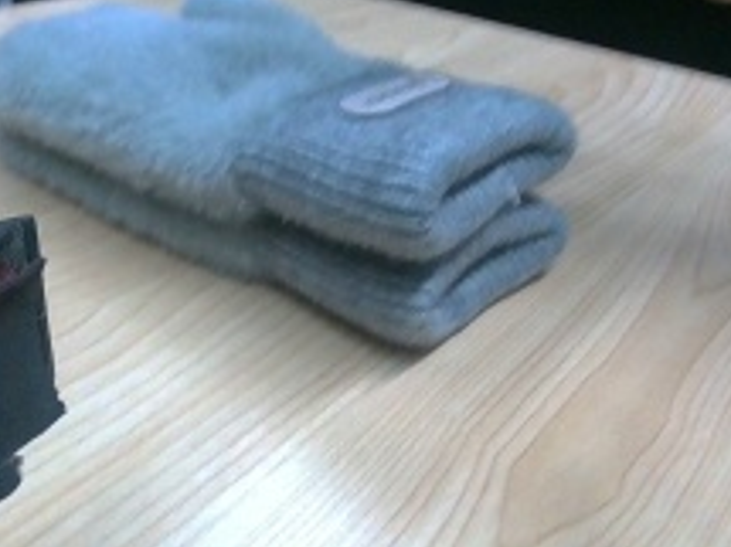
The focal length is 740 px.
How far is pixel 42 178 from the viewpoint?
27.1cm

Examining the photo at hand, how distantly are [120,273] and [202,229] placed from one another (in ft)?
0.097

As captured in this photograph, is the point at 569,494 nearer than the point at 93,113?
Yes

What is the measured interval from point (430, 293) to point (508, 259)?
40 mm

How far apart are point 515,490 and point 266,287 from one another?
0.099 meters

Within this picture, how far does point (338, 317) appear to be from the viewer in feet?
0.722

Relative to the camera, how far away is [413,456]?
0.177 meters

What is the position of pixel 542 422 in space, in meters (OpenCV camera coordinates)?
(0.044, 0.037, 0.189)

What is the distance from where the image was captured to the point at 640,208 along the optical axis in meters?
0.291

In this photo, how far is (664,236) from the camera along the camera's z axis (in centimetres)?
27.3

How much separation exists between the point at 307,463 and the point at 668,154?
24.4 centimetres

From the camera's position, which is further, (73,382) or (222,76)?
(222,76)

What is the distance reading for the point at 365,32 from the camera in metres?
0.479

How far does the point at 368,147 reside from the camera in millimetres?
184

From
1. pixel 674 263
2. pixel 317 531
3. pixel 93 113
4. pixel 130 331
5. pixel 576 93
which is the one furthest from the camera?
pixel 576 93

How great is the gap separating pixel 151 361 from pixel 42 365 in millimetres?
118

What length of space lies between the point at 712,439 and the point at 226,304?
0.136m

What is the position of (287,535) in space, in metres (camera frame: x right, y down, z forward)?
(-0.016, 0.054, 0.156)

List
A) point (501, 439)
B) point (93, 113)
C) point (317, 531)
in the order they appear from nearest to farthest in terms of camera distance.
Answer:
point (317, 531) → point (501, 439) → point (93, 113)

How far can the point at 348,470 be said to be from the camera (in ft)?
0.562

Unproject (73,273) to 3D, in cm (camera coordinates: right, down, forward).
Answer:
(-9.2, 0.0, 23.0)

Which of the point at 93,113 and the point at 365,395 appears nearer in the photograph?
the point at 365,395

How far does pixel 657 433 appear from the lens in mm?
189
